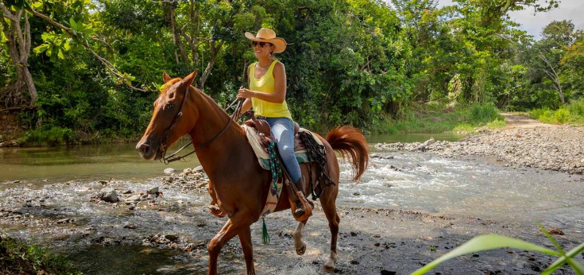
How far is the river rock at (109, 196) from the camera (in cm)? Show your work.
Endpoints: (98, 195), (118, 195)
Physical size ≈ 39.7 cm
Size in the image = 118 − 98 = 20 px
Focal length ≈ 390 px
Depth = focal length × physical size / size in the image = 390 × 39.7 / 20 = 774.2 cm
